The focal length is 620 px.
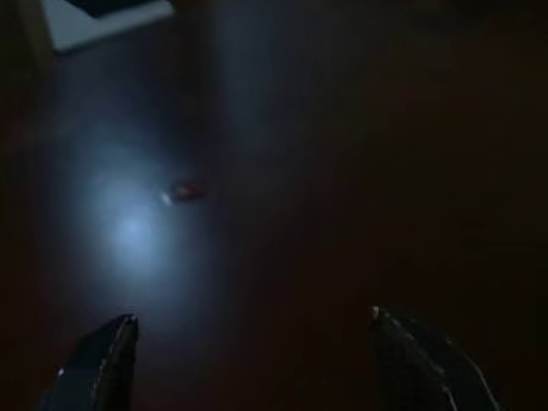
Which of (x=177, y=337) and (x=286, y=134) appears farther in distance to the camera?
(x=286, y=134)

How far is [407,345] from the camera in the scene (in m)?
0.10

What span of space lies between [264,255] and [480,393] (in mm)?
221

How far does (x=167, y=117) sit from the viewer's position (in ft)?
1.42

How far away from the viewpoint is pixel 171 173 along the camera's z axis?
0.37 metres

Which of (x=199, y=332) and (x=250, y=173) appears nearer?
(x=199, y=332)

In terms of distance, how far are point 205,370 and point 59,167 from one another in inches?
8.07

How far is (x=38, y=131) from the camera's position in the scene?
1.420 ft

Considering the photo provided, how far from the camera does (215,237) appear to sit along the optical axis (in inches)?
12.45

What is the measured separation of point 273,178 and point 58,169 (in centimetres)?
14.1

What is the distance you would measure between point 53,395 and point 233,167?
0.970ft

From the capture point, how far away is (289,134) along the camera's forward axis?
1.313ft

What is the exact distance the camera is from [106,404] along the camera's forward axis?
0.08 metres

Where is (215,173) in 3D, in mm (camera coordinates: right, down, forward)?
(-35, -19, 369)

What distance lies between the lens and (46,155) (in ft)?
1.32

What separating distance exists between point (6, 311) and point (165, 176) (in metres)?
0.13

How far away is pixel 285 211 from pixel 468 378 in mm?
246

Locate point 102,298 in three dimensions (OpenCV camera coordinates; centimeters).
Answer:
(-8.2, 4.4, 28.5)

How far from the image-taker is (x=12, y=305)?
0.929 ft

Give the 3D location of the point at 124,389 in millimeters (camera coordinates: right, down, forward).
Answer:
(-24, 29, 95)
